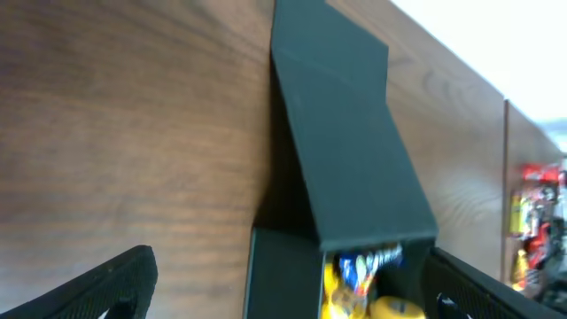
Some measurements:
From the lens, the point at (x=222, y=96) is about 23.2cm away.
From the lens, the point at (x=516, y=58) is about 62.4cm away.
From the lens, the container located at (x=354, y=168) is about 27.2cm away.
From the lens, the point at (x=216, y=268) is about 23.0cm away.
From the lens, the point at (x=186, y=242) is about 21.4cm away.
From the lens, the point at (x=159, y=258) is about 20.1cm away.
